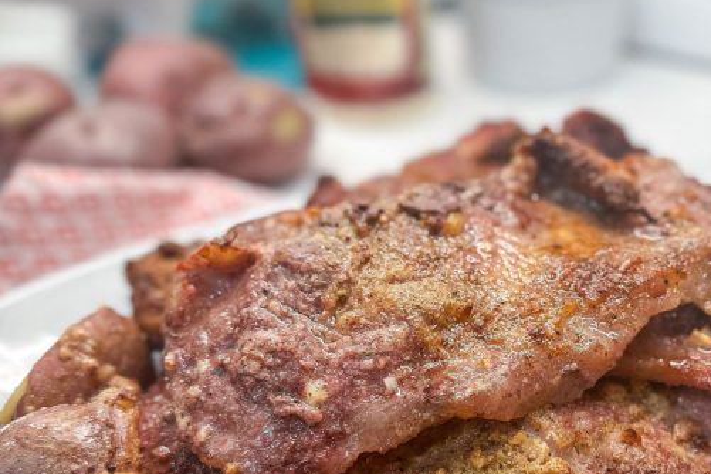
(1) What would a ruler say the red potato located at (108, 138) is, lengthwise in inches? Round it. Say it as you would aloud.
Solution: two inches
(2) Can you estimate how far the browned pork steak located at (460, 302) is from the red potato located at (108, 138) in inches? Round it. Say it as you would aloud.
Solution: eleven inches
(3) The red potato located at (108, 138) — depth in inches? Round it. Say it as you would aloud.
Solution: twenty-four inches
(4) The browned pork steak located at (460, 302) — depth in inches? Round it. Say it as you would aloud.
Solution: fourteen inches
